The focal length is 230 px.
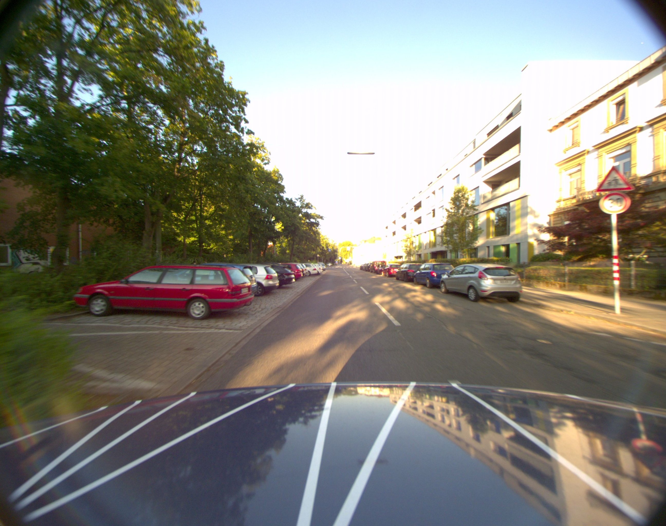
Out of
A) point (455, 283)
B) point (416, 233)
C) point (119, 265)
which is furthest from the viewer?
point (416, 233)

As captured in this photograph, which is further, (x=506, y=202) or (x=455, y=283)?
(x=506, y=202)

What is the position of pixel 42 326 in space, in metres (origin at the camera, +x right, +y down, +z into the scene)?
(-2.75, 0.57, 2.20)

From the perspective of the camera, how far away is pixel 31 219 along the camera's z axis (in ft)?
47.8

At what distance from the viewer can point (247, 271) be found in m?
9.42

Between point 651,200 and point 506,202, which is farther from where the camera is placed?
point 506,202

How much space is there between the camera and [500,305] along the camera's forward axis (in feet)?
29.0

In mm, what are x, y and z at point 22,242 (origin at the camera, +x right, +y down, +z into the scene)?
(-19695, -1471, 14757)

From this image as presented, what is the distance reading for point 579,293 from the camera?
10.7 meters

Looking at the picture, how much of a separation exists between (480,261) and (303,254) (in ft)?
107

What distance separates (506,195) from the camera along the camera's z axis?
21.2m

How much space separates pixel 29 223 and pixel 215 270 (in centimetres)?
1852

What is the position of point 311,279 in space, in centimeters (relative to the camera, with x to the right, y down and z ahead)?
(-224, 139, 2306)

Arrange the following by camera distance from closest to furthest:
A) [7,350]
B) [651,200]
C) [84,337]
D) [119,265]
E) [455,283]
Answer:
[7,350] < [84,337] < [119,265] < [455,283] < [651,200]

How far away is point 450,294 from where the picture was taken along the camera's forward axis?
11.6 m

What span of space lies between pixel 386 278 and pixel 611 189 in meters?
16.9

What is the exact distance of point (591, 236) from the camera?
1054 cm

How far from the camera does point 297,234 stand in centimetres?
2581

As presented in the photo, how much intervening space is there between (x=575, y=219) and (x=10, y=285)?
20.5 m

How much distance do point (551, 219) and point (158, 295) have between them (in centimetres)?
2577

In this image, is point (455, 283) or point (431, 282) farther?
point (431, 282)

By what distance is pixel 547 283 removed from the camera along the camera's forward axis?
12.4m

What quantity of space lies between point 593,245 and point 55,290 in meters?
19.6
